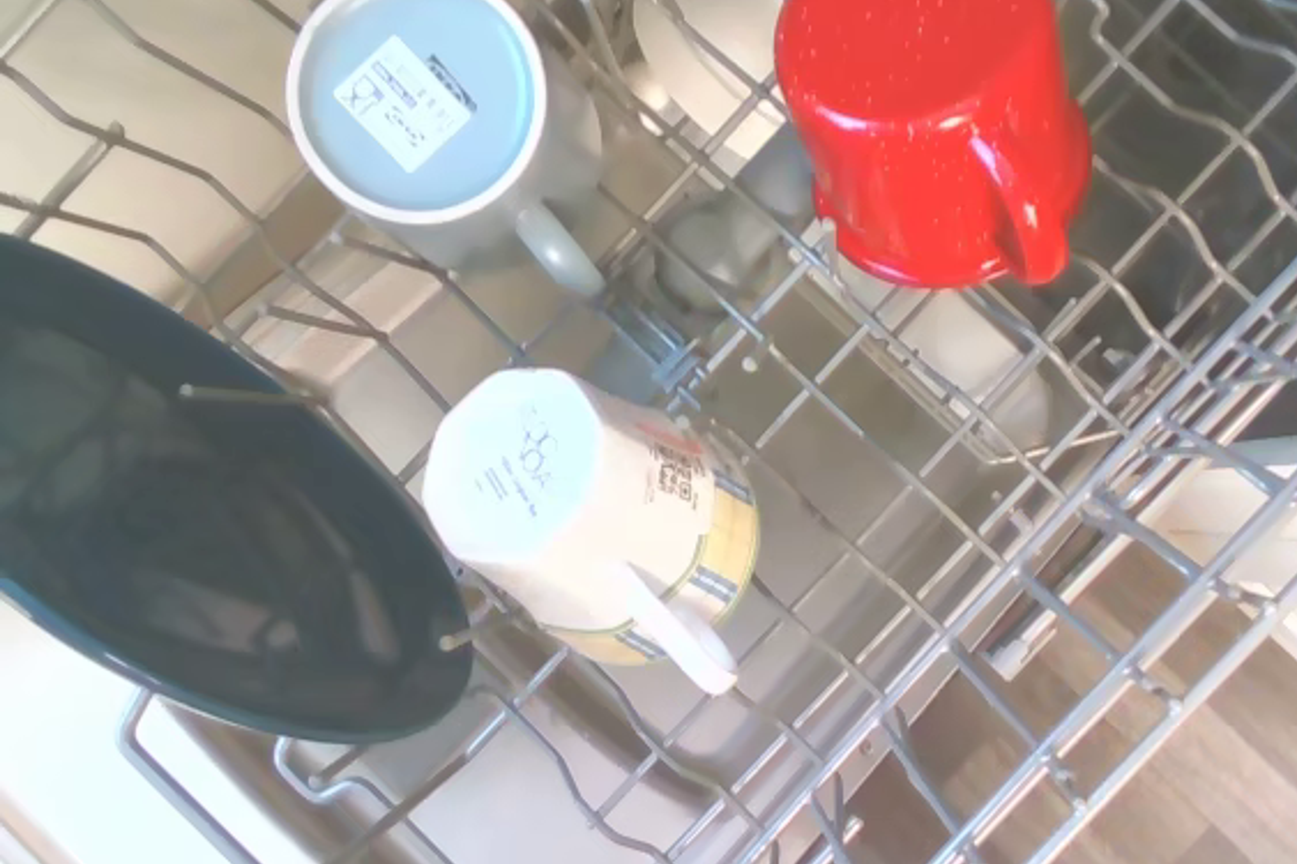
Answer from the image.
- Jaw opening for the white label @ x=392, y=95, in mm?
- 32 millimeters.
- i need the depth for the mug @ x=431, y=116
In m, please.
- 0.403 meters.
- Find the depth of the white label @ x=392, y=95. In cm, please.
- 40.3 centimeters.
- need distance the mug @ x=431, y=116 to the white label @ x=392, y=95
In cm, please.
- 1.3 centimeters.
